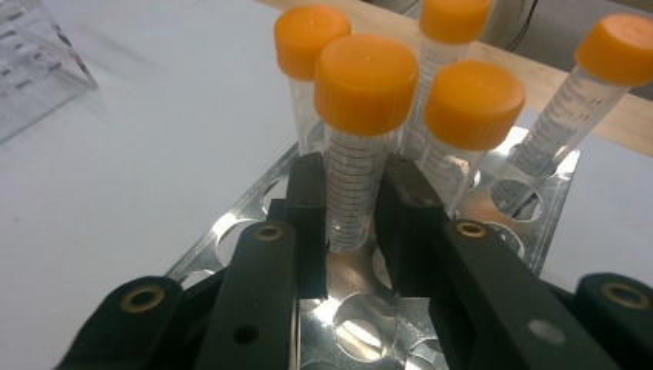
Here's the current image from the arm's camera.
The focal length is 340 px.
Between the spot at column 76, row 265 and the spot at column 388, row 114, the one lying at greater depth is the spot at column 76, row 265.
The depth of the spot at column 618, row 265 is 19 centimetres.
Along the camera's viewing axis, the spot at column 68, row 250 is 19 centimetres out.
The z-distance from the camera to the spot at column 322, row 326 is 10 centimetres.
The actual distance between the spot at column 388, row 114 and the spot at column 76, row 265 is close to 21 centimetres.
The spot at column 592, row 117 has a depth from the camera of 11 centimetres.
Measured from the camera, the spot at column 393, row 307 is 10 centimetres away.
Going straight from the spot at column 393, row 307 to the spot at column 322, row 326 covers 2 centimetres.
